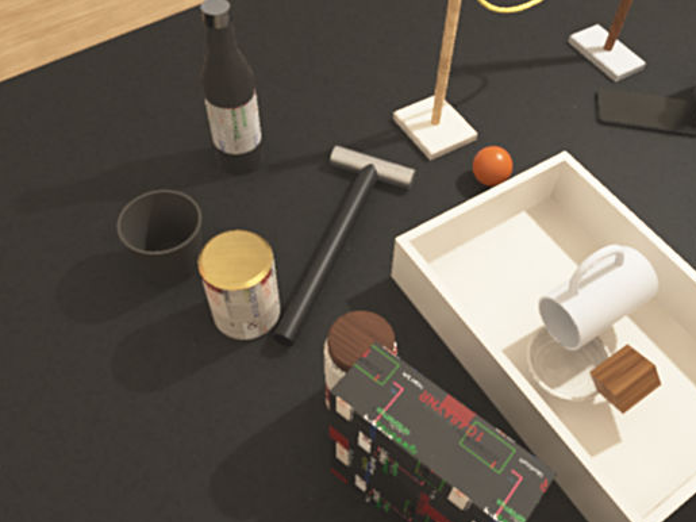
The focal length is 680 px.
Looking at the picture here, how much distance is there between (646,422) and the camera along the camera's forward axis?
0.71m

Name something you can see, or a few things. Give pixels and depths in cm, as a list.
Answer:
- hammer (338,233): 81.8 cm
- can (241,283): 67.5 cm
- block (626,377): 65.5 cm

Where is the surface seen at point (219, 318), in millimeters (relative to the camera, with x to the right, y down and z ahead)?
(-136, 61, 736)

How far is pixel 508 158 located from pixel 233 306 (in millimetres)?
407

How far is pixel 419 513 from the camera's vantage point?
574 mm

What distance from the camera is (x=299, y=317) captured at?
754 mm

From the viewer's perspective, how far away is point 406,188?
2.902 feet

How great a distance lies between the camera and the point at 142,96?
98.4cm

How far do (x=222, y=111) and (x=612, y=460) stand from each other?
0.58 meters

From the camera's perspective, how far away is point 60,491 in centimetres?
66.8

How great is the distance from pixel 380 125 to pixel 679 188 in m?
0.42

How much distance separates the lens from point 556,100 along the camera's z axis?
1.00 meters

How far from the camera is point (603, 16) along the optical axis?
3.679 ft

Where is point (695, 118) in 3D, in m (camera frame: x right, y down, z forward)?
(0.514, -0.212, 0.972)

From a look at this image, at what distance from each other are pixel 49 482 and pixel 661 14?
113.6cm
